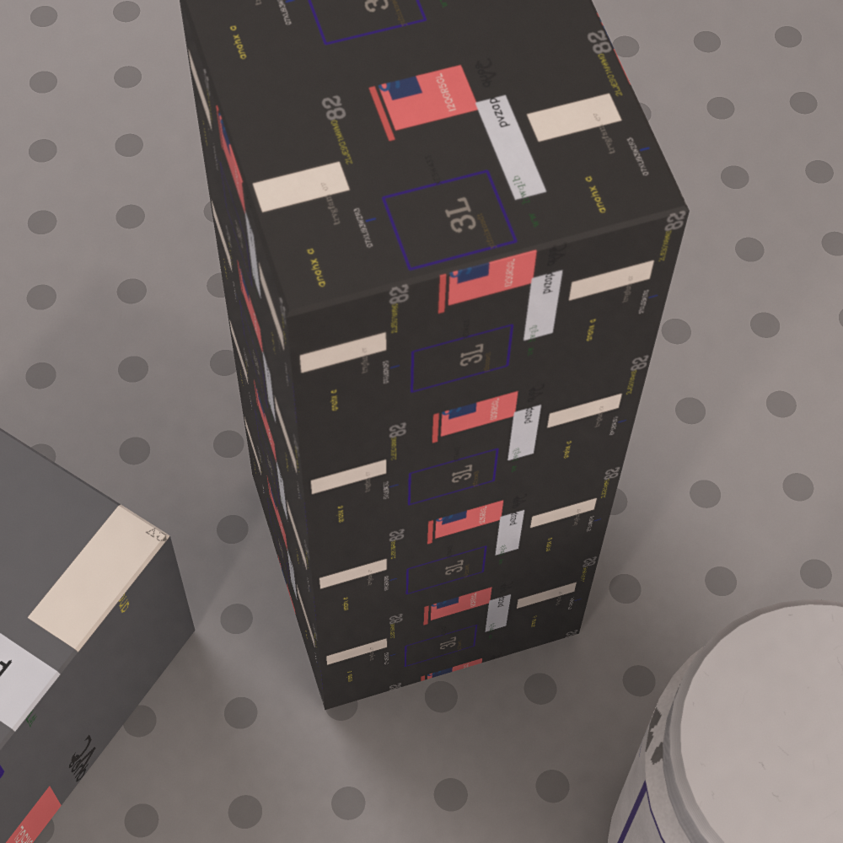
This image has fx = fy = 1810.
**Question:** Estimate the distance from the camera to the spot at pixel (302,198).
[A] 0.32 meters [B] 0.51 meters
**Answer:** A

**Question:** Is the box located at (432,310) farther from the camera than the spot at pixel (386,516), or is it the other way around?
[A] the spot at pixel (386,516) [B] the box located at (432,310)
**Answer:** A

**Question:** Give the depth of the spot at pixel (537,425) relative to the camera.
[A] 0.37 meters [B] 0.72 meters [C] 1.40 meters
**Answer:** A

